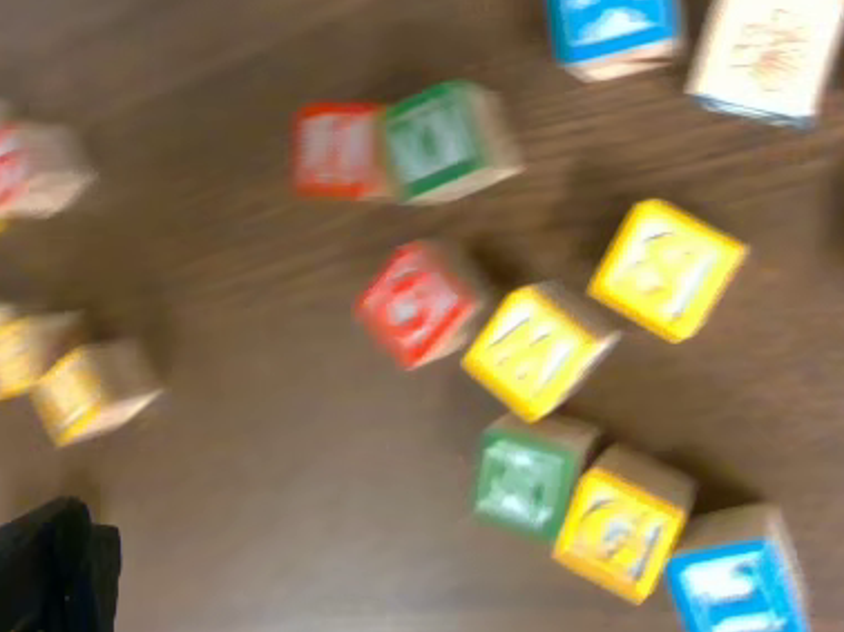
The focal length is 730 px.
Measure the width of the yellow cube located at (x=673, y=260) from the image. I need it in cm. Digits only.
3.3
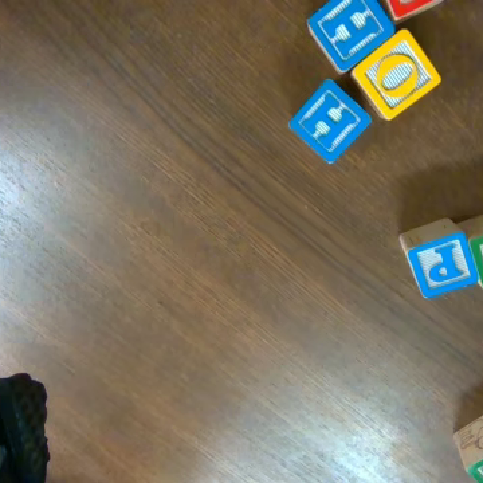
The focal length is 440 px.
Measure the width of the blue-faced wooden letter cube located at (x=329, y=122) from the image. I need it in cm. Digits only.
3.0
